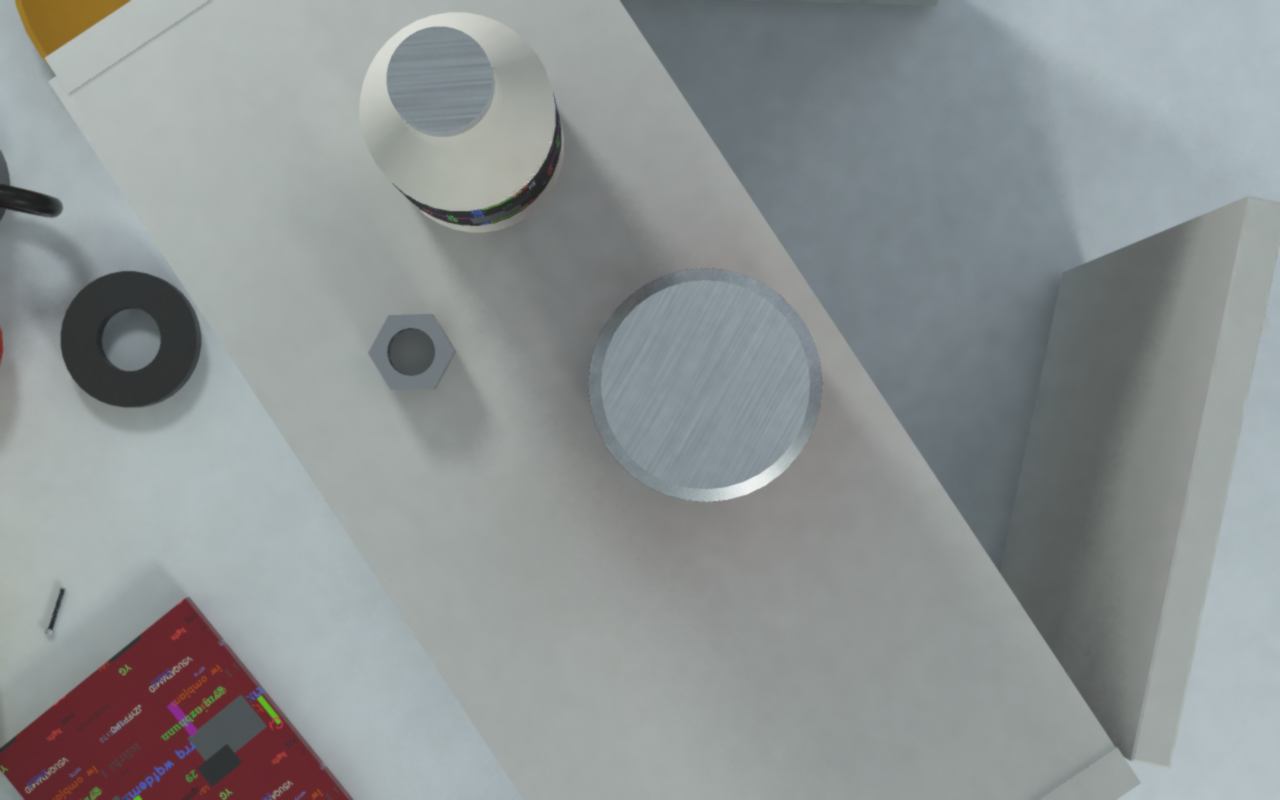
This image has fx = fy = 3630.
* **Distance (the bolt at (x=55, y=613), the bottle at (x=463, y=121)):** 0.85 m
* **the bottle at (x=463, y=121) camera range:** 1.03 m
* **farther one between the nut at (x=385, y=344) and the spot at pixel (x=73, y=743):** the spot at pixel (x=73, y=743)
* **the bolt at (x=55, y=613) depth:** 1.82 m
